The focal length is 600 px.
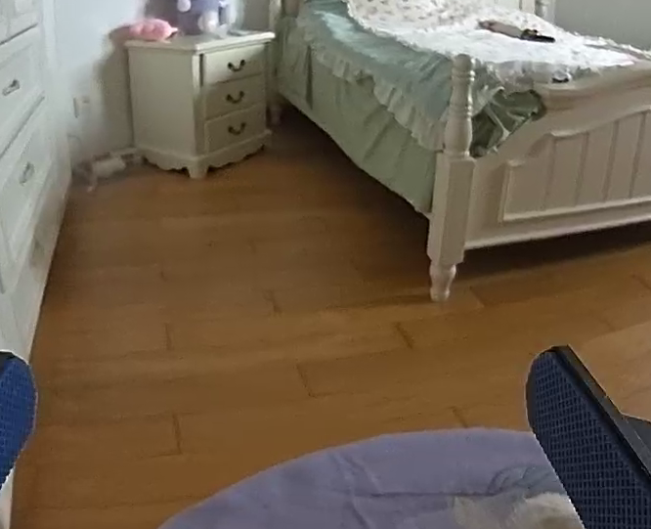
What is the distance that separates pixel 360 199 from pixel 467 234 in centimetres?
79.4

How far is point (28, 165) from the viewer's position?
148.5 centimetres

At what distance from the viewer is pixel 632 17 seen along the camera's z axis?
3.48 metres

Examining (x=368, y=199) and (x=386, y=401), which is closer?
(x=386, y=401)

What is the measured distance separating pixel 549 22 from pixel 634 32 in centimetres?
61.4

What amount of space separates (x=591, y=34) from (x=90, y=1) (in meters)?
3.19

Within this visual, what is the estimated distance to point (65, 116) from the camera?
2164mm

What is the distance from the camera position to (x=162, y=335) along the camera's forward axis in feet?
5.14

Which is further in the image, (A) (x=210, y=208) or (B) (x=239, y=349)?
(A) (x=210, y=208)

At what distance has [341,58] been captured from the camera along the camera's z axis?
2.40 metres

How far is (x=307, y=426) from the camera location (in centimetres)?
128.9

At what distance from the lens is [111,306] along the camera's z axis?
167.3cm

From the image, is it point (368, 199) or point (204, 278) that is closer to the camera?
point (204, 278)

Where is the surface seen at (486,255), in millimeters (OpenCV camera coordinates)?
(551, -23, 2026)

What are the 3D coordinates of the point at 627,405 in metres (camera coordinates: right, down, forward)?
(0.742, 0.359, 1.332)

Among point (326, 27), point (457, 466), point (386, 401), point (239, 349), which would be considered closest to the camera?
point (457, 466)

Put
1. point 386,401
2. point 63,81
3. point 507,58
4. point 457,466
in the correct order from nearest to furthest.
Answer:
point 457,466 < point 386,401 < point 507,58 < point 63,81

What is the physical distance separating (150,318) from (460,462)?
1308 millimetres

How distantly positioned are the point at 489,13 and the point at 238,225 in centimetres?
217.9

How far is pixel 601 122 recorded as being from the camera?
171.2 cm

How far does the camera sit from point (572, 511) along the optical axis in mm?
343

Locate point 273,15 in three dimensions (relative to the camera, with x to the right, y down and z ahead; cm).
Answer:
(-28.1, -139.2, 318.1)

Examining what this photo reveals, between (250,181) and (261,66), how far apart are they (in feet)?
2.06
